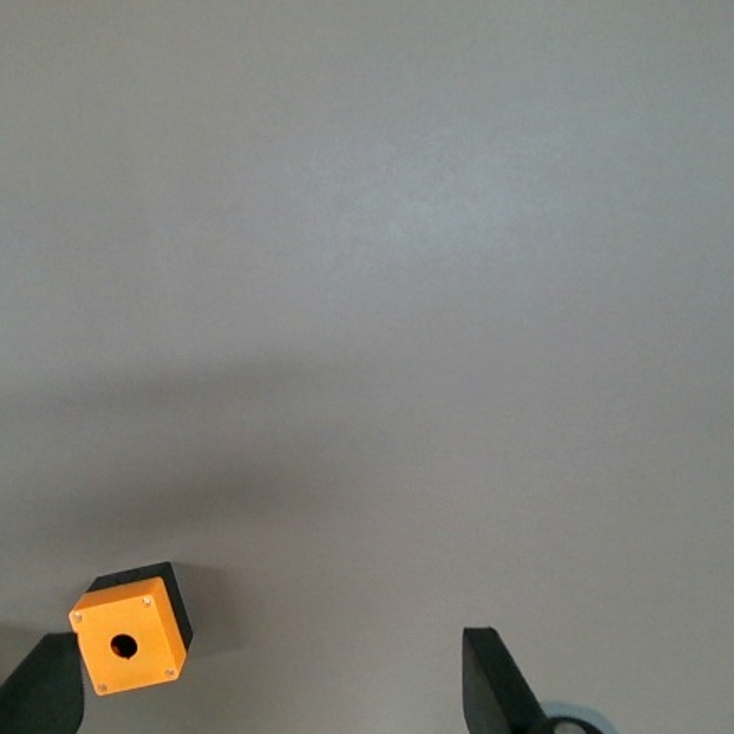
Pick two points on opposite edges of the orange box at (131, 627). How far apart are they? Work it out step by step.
True size ≈ 9.7 cm
Opposite edges: (114, 573), (150, 684)
Apparent size = √((150 - 114)² + (684 - 573)²) = 117 px
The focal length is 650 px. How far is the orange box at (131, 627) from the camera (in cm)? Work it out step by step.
Distance from the camera = focal length × true size / apparent size = 650 × 9.7 / 117 = 53.9 cm
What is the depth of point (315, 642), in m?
0.58
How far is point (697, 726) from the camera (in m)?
0.59
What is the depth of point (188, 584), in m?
0.57
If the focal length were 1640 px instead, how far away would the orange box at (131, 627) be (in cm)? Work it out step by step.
Distance from the camera = focal length × true size / apparent size = 1640 × 9.7 / 117 = 136.0 cm
